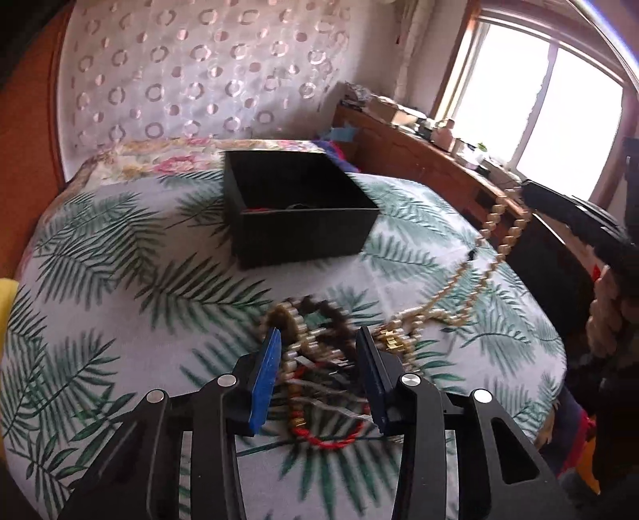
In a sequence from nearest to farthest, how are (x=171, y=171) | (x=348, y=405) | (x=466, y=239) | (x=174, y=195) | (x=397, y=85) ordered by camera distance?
(x=348, y=405)
(x=174, y=195)
(x=466, y=239)
(x=171, y=171)
(x=397, y=85)

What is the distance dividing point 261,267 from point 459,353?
0.637 feet

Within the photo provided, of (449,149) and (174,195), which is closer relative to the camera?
(174,195)

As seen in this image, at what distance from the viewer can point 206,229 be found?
22.0 centimetres

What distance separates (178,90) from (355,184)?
75.51 inches

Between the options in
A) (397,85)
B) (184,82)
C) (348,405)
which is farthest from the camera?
(397,85)

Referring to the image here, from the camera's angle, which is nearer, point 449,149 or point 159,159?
point 159,159

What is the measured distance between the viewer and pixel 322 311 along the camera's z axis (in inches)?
6.85

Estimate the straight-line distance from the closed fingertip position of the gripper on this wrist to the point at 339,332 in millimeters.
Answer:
31

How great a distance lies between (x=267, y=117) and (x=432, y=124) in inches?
52.41

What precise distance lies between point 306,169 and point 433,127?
1788mm

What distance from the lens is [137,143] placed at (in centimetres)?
90.3

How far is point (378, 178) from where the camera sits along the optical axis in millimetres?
428

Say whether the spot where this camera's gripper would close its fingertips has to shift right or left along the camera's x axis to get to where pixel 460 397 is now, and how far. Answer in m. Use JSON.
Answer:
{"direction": "right", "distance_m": 0.051}

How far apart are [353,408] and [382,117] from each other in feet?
6.346

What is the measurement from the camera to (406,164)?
1.459m

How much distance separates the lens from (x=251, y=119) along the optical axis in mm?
1687

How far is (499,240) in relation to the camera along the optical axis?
102.0cm

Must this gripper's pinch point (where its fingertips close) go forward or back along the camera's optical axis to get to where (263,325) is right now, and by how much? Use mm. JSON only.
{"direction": "forward", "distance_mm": 33}

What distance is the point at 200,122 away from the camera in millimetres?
1505

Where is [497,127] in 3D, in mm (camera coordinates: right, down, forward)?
(1309, -1068, 1211)

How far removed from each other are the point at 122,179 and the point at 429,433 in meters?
1.110

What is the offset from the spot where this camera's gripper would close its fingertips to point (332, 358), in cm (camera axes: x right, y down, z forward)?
(0.9, 2.0, 2.0)

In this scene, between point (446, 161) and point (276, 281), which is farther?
point (446, 161)

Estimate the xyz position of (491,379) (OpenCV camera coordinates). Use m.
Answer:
(0.165, 0.102, 0.176)

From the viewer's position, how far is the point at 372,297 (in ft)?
0.698

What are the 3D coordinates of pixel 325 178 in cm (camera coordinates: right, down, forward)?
(0.7, -11.3, 28.3)
